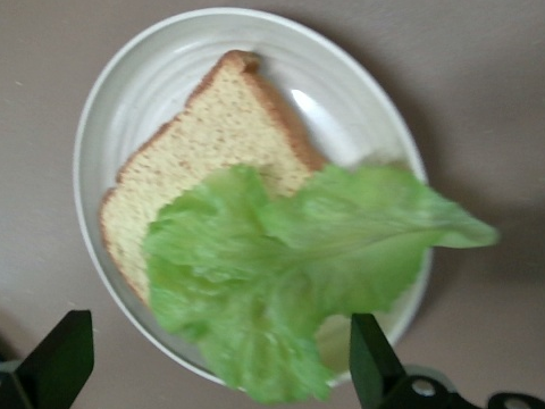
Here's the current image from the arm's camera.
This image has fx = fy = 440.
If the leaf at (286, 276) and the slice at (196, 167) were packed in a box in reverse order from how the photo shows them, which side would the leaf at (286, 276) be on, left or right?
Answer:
left
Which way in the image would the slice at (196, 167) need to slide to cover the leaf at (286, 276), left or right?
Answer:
right
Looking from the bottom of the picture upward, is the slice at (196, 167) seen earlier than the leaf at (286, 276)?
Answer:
no
